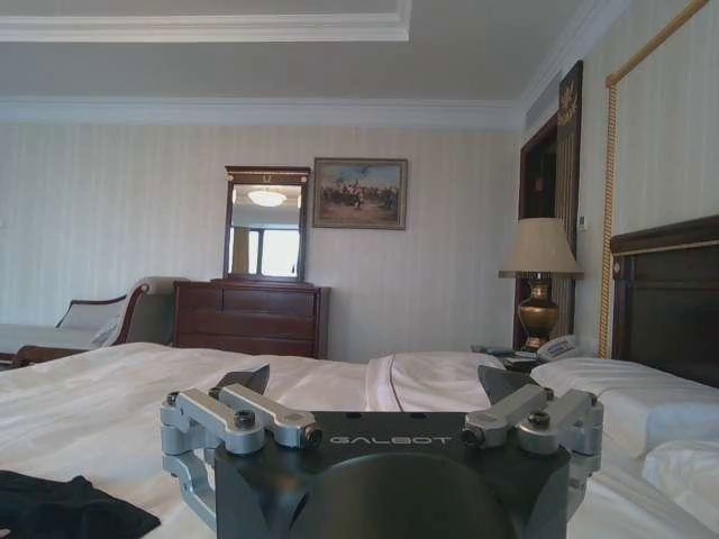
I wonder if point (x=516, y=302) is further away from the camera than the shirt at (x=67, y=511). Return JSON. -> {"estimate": true}
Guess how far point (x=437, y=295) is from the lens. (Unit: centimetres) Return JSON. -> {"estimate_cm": 362.1}
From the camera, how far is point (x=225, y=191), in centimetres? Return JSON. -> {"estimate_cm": 378.7}
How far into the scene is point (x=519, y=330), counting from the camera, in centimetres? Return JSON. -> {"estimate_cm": 343.7}
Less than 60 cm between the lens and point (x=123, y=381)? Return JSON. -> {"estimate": false}
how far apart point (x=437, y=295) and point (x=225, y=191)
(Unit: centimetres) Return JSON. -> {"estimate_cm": 201.1}
